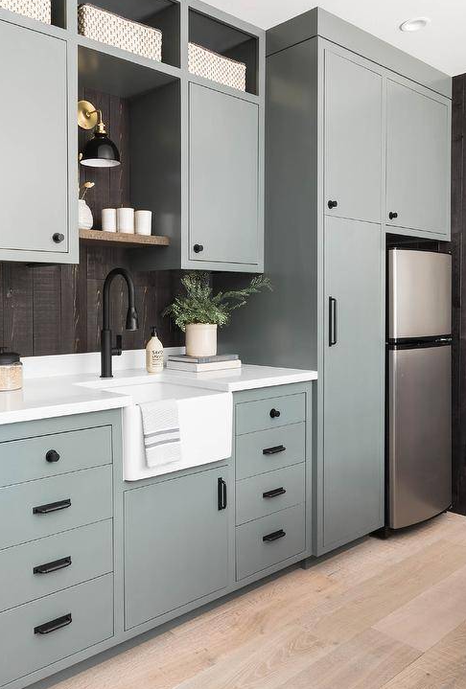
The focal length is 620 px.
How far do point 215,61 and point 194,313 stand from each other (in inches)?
44.4

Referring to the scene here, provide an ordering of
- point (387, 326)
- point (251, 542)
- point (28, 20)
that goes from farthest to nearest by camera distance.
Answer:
point (387, 326)
point (251, 542)
point (28, 20)

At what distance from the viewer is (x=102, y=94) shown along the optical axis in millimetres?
2749

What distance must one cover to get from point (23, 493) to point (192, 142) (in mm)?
1588

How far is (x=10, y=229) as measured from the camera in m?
2.08

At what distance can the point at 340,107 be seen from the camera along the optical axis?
2.79 m

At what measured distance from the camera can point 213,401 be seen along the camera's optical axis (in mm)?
2292

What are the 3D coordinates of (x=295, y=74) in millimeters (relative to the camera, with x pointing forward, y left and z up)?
(2776, -283, 1219)

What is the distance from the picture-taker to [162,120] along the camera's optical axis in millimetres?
2677

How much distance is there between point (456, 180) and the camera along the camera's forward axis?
11.5 feet

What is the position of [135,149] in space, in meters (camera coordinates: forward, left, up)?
(2.84, 0.45, 0.90)

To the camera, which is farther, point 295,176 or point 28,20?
point 295,176

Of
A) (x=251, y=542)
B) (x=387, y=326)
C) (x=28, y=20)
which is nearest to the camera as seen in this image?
(x=28, y=20)

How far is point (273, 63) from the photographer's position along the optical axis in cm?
287

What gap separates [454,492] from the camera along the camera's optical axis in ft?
11.8

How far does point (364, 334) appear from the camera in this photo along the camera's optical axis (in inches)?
117

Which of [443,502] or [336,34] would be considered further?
[443,502]

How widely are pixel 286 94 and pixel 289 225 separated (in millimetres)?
600

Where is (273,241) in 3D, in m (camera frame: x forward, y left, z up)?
(2.91, -0.19, 0.48)

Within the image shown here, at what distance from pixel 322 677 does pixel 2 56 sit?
2305 mm

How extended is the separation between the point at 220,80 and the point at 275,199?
0.58m

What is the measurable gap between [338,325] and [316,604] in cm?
120

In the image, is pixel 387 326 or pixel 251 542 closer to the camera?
pixel 251 542
